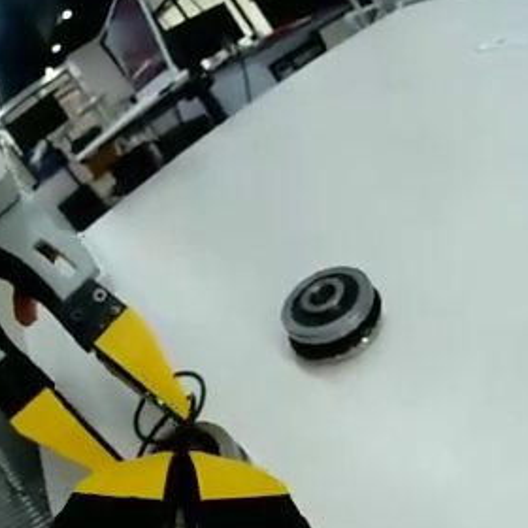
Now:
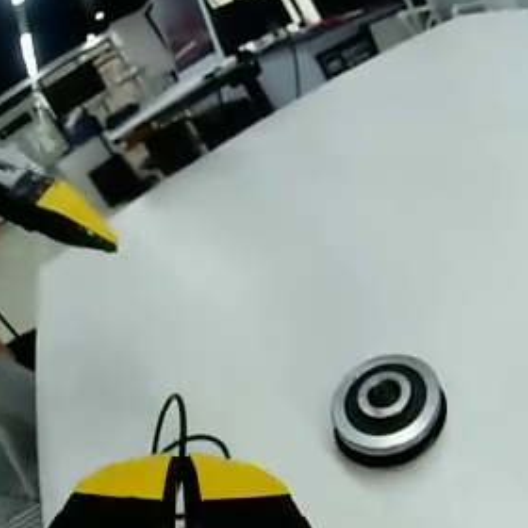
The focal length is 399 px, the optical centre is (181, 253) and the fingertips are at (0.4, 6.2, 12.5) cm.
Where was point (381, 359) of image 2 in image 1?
[321, 272]
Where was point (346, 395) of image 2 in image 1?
[292, 304]
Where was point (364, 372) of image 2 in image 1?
[307, 284]
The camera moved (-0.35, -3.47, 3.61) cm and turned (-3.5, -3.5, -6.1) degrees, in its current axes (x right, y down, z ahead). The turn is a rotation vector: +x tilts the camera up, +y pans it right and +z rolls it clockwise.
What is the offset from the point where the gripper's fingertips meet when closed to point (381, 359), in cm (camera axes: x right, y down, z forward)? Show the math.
In image 1: (321, 272)
Lens distortion: too large to triangulate
Depth ≈ 13.7 cm
Right of the camera ≈ 7.8 cm
Down from the camera ≈ 4.1 cm
From the fingertips = (right, down, depth) - fingertips = (7.8, 4.1, 13.7) - (0.4, 6.2, 12.5) = (7.4, -2.1, 1.2) cm
If I closed now, would that point be between the fingertips? no
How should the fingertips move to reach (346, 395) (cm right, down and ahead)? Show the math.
In image 1: (292, 304)
Lens distortion: too large to triangulate
Depth ≈ 13.3 cm
Right of the camera ≈ 6.1 cm
Down from the camera ≈ 5.3 cm
From the fingertips = (right, down, depth) - fingertips = (6.1, 5.3, 13.3) - (0.4, 6.2, 12.5) = (5.7, -0.9, 0.8) cm
If I closed now, would that point be between the fingertips? no
